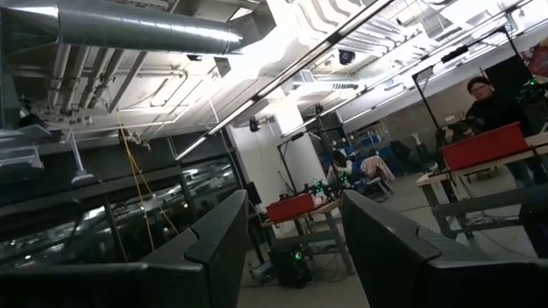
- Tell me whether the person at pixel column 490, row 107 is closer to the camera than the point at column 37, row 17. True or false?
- false
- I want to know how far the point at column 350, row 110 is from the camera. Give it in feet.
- 18.9 feet
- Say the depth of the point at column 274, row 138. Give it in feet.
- 19.0 feet
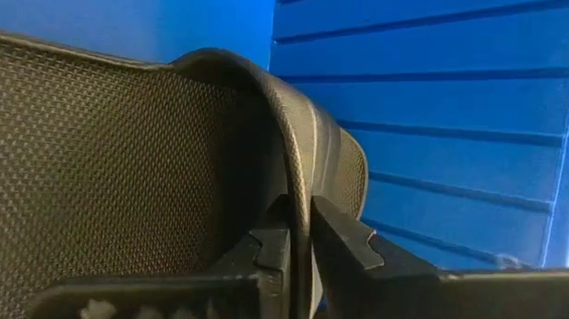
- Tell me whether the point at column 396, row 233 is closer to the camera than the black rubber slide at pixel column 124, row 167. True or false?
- false
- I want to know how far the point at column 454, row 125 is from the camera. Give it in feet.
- 0.5 feet
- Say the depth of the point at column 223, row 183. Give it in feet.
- 0.4 feet
